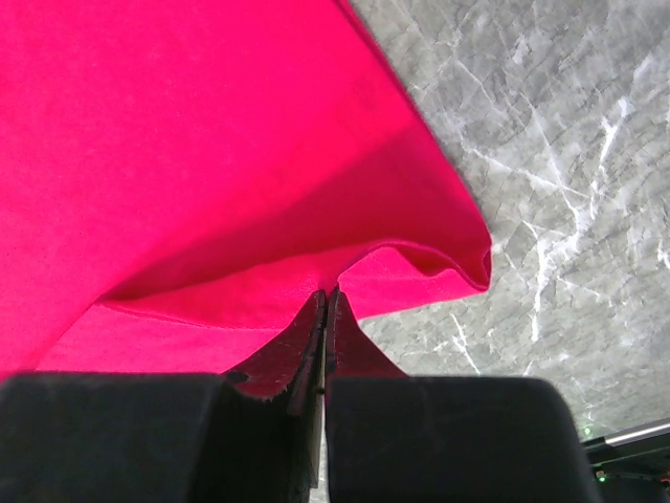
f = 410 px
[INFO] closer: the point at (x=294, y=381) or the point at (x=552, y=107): The point at (x=294, y=381)
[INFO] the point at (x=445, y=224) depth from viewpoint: 20.1cm
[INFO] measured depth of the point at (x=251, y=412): 4.4cm
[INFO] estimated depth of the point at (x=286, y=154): 18.9cm
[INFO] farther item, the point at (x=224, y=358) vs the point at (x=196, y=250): The point at (x=224, y=358)
